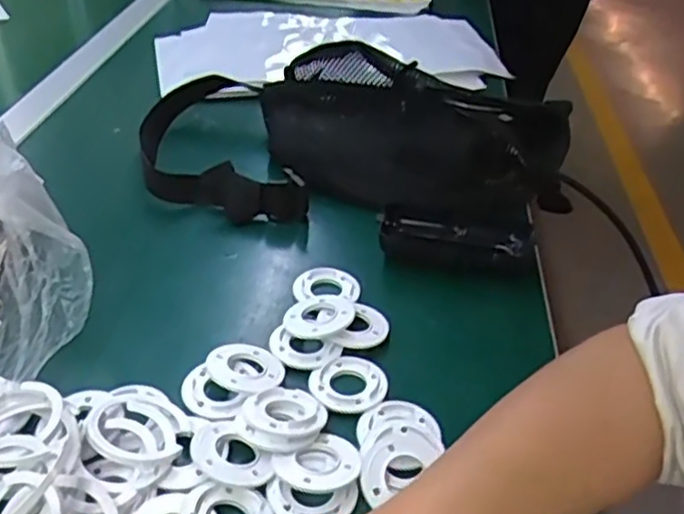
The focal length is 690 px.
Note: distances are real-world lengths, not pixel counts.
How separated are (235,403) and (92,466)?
0.079m

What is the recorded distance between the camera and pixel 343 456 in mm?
358

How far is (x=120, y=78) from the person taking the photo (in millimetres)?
756

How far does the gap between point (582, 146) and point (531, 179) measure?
50 millimetres

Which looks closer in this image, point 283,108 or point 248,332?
point 248,332

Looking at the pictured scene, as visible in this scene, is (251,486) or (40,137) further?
(40,137)

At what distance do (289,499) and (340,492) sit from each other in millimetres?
25

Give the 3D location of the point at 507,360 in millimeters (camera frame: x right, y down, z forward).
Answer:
(109, 68, 458)

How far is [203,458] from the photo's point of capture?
0.342 m

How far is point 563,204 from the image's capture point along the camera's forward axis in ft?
2.025

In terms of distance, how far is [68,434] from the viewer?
1.086 ft

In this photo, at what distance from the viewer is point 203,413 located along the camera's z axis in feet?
1.264

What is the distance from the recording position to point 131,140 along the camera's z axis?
65.1 cm

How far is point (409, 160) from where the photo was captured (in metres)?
0.593

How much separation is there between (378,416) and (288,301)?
4.65 inches

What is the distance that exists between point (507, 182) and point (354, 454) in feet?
1.070

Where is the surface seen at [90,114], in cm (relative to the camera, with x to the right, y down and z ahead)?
(-24.3, -13.7, 67.0)

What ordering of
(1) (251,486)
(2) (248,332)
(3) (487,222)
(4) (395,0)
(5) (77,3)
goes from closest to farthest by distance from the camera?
(1) (251,486) → (2) (248,332) → (3) (487,222) → (4) (395,0) → (5) (77,3)

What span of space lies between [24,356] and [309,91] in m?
0.363

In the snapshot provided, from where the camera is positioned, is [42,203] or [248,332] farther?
[248,332]

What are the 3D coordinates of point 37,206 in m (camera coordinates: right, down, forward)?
(-0.173, -0.029, 0.395)

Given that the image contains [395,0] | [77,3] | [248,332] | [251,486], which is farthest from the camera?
[77,3]

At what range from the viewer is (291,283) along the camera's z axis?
487mm
